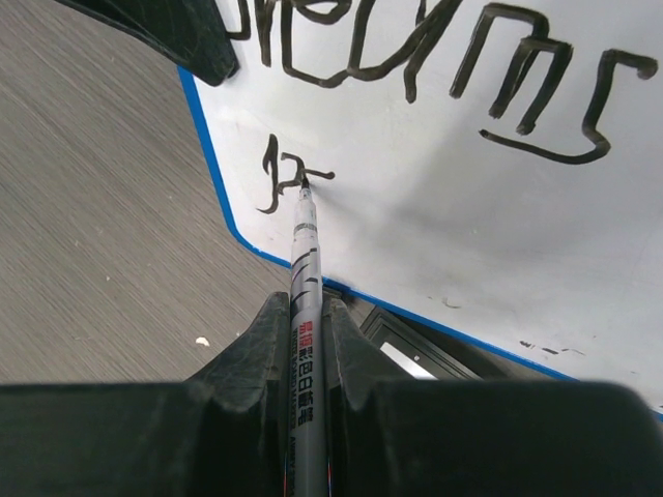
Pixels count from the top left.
Q1. Pixel (406, 126): less than 8.6 centimetres from camera? True or false?
A1. false

Q2. Pixel (599, 207): less than 9 centimetres from camera? True or false?
A2. false

Q3. Pixel (612, 62): less than 21 centimetres from camera? True or false?
A3. true

Q4. Pixel (469, 358): less than 15 centimetres from camera? True or false?
A4. false

Q5. Pixel (186, 74): less than 30 centimetres from camera? True or false?
A5. true

Q6. Pixel (326, 136): less than 9.2 centimetres from camera? True or false?
A6. false

Q7. Estimate the distance that separates pixel (612, 62) and pixel (599, 207). [centimetres] No need to be exact. Spell it out.
A7. five centimetres

Q8. Is the separation between pixel (448, 280) and the camera under 8 centimetres? True or false?
A8. false

